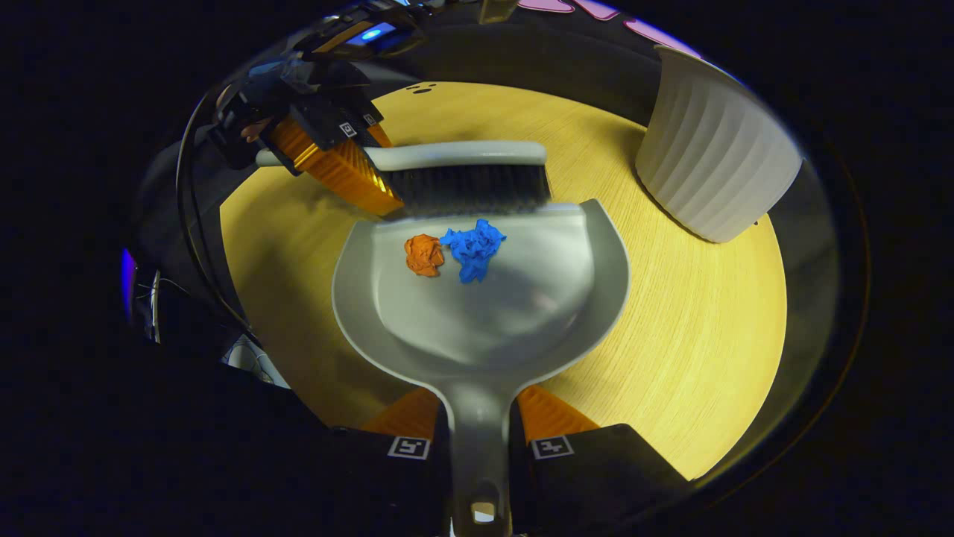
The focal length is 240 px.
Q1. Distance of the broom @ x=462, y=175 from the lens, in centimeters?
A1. 15.4 cm

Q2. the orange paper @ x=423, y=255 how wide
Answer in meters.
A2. 0.027 m

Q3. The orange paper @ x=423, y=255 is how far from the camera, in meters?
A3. 0.166 m

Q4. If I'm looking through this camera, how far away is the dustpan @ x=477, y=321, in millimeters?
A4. 150 mm

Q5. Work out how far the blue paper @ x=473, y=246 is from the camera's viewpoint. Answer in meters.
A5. 0.165 m

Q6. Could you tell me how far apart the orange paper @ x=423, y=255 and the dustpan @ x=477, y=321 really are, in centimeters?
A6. 6.4 cm

